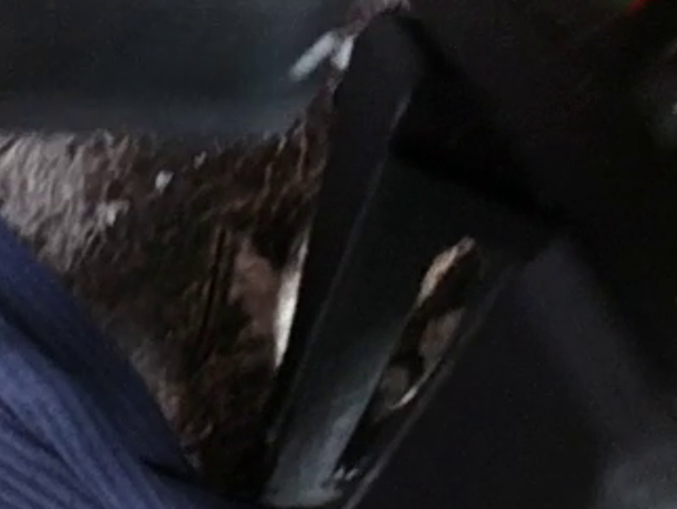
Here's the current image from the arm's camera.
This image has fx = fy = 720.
proximity winner pixel (554, 175) vs pixel (213, 308)	pixel (554, 175)
spatial distance pixel (278, 451) to pixel (596, 68) (centimeters)	6.8
pixel (297, 205) z distance from camera (centimeters)	11.2
camera-to-pixel (308, 137) distance (centimeters)	11.2
depth of pixel (278, 451) (centimeters)	9.8
Distance (pixel (457, 224), pixel (554, 175)) (centimeters)	2.7
